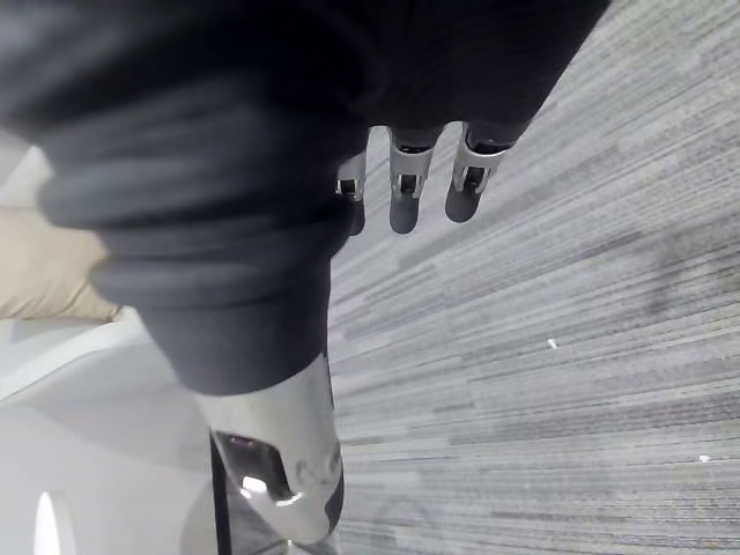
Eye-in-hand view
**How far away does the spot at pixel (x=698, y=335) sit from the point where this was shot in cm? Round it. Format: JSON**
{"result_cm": 46}

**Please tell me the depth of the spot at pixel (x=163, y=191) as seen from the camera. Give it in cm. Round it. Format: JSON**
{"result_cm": 4}

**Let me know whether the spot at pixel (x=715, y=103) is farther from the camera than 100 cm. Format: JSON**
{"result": false}

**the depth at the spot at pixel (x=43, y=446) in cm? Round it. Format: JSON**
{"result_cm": 104}

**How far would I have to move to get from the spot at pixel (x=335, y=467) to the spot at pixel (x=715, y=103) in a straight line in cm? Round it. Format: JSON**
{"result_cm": 67}

